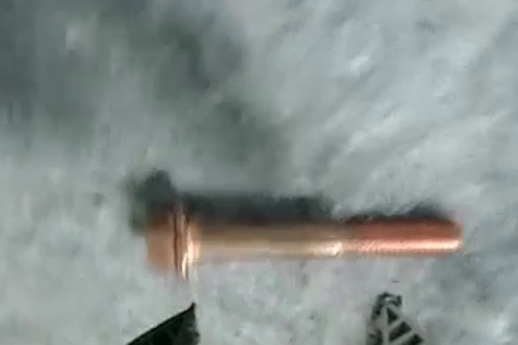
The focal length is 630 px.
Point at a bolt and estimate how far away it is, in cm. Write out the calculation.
Location: (302, 239)
Edges: (147, 240), (443, 254)
Apparent size = √((443 - 147)² + (254 - 240)²) = 296 px
Real size ≈ 7.5 cm
Depth = focal length × real size / apparent size = 630 × 7.5 / 296 = 16.0 cm
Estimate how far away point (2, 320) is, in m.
0.18
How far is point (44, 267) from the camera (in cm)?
17.3
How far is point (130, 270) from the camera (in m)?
0.17
